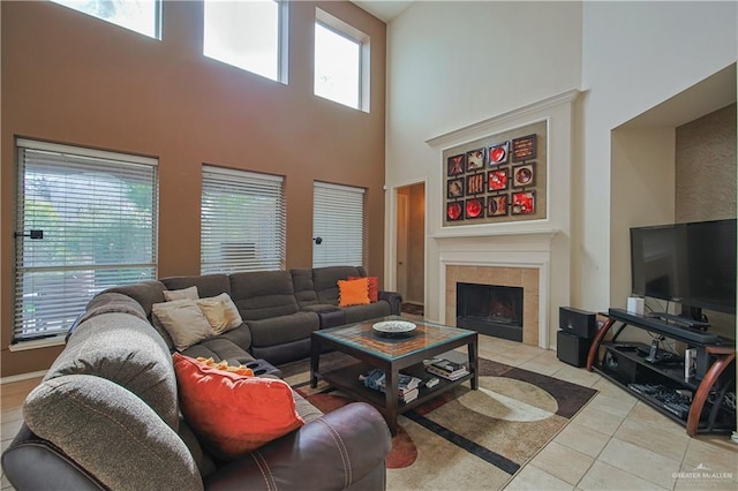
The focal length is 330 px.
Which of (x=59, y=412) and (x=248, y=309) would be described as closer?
(x=59, y=412)

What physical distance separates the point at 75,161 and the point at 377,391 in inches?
144

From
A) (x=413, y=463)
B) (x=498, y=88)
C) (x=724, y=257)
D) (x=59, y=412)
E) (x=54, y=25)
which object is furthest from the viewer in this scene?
(x=498, y=88)

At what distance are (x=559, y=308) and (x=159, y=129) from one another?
4.85 meters

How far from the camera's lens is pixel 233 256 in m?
4.34

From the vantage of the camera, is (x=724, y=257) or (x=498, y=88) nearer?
(x=724, y=257)

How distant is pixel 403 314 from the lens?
5742mm

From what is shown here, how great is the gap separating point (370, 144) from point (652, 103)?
389 centimetres

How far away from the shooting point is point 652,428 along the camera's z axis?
2188mm

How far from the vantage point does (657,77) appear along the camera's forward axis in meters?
2.77

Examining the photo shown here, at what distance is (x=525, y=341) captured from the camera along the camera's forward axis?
13.3ft

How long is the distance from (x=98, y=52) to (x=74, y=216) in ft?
5.53

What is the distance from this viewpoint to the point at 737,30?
6.84 ft

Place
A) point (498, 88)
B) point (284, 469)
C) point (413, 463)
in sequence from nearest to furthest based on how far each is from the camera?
point (284, 469)
point (413, 463)
point (498, 88)

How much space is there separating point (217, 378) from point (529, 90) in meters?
4.60

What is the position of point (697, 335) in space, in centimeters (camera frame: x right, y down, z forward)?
(220, 61, 219)

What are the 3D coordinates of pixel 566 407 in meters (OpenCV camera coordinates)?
(1.49, 1.22, 2.46)

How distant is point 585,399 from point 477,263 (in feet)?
7.21

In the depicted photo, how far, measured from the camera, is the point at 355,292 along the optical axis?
4.39 meters

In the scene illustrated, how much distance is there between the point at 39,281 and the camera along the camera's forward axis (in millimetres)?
3102

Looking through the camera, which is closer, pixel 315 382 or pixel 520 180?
pixel 315 382

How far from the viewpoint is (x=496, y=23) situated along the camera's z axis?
4438 millimetres

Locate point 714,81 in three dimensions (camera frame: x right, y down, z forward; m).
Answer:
(2.49, -1.18, 2.36)
